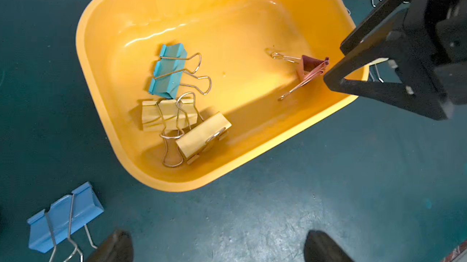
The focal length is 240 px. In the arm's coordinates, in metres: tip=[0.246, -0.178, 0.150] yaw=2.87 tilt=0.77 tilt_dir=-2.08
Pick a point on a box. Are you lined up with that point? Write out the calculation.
Box: pixel (251, 21)
Going straight down, the gripper lands at: (185, 208)
Error right in the picture ≈ 0.070 m
Error up in the picture ≈ 0.193 m
Picture right, in the arm's axes = (cos(yaw), sin(yaw)) = (cos(2.87), sin(2.87)) = (-0.963, 0.268)
Picture up, in the arm's axes = (-sin(yaw), cos(yaw)) = (-0.268, -0.963)
Move = error right · picture right + error up · picture up = 0.070 · (-0.963, 0.268) + 0.193 · (-0.268, -0.963) = (-0.119, -0.167) m
New position = tip + move = (0.246, -0.178) + (-0.119, -0.167) = (0.127, -0.345) m
Distance to move = √((-0.119)² + (-0.167)²) = 0.205 m
Lined up (within 0.02 m)? 0.205 ≥ 0.02, so no
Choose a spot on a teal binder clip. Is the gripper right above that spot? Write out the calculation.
Teal binder clip: pixel (169, 70)
Going straight down, the gripper lands at: (185, 208)
Error right in the picture ≈ -0.023 m
Error up in the picture ≈ 0.123 m
Picture right, in the arm's axes = (cos(yaw), sin(yaw)) = (cos(2.87), sin(2.87)) = (-0.963, 0.268)
Picture up, in the arm's axes = (-sin(yaw), cos(yaw)) = (-0.268, -0.963)
Move = error right · picture right + error up · picture up = -0.023 · (-0.963, 0.268) + 0.123 · (-0.268, -0.963) = (-0.011, -0.125) m
New position = tip + move = (0.246, -0.178) + (-0.011, -0.125) = (0.235, -0.303) m
Distance to move = √((-0.011)² + (-0.125)²) = 0.125 m
Lined up (within 0.02 m)? 0.125 ≥ 0.02, so no
